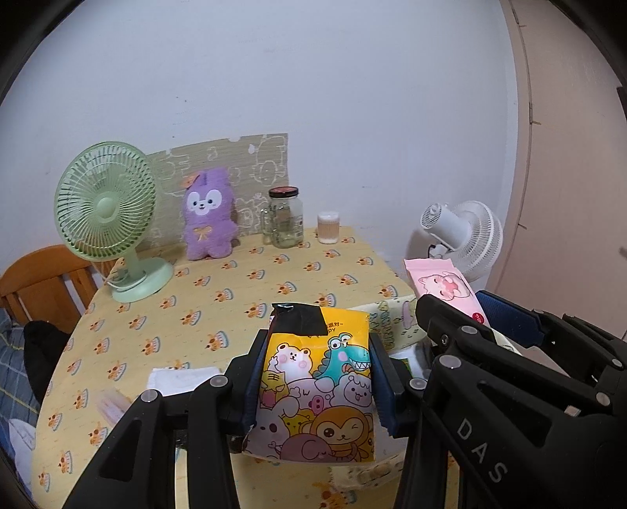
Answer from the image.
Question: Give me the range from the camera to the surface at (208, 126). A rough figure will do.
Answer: 48 centimeters

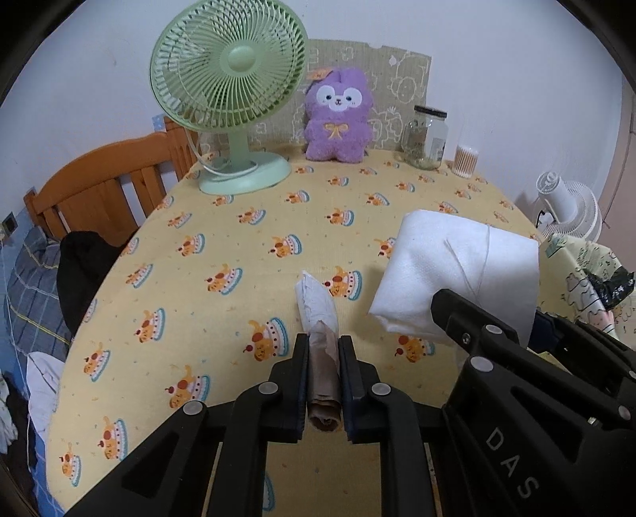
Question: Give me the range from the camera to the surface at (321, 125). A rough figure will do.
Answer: 41 centimeters

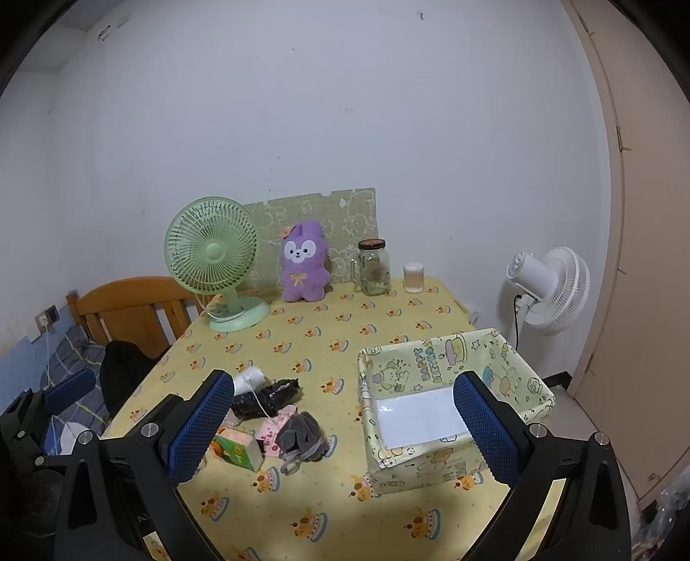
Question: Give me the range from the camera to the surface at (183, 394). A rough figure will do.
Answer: 40 centimeters

